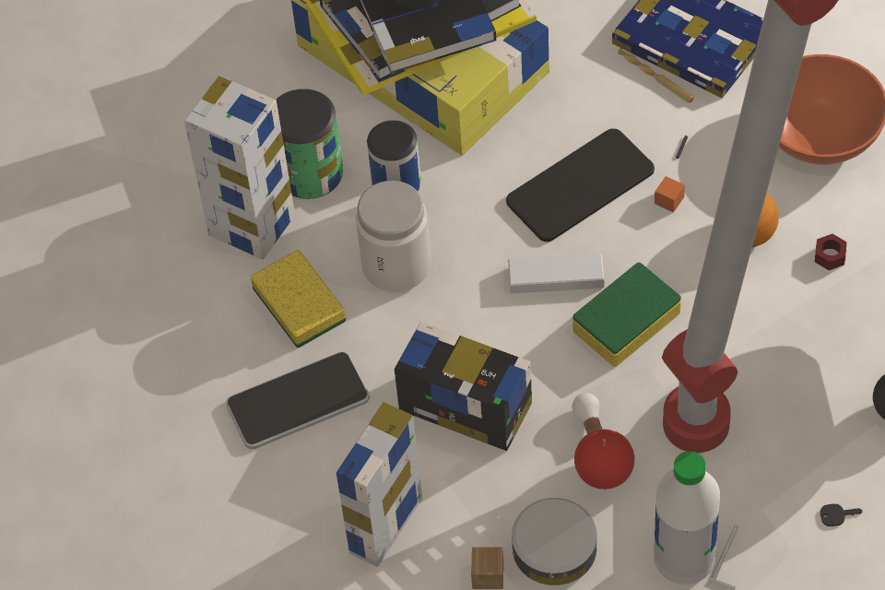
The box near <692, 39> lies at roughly 3.01 m from the camera.
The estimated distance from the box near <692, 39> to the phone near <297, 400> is 0.63 m.
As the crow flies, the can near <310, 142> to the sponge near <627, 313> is 0.39 m.
